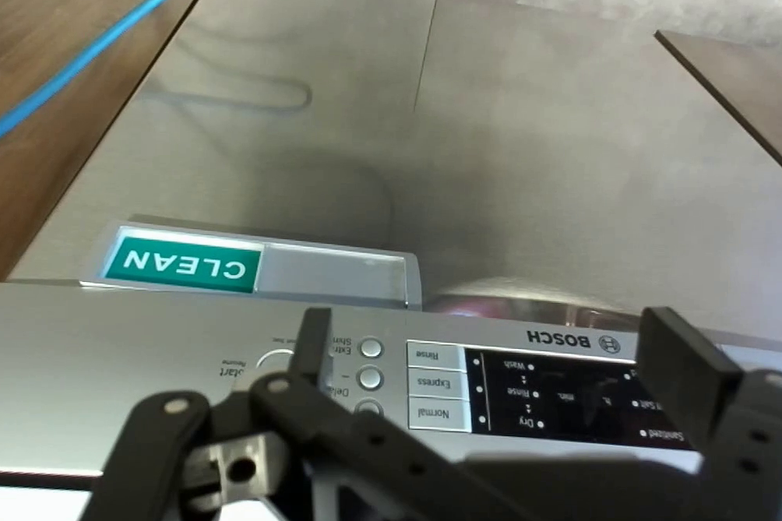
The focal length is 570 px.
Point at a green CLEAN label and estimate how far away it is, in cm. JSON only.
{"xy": [164, 262], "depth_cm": 30.6}
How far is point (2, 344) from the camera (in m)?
0.26
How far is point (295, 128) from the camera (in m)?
0.44
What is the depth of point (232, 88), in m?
0.47
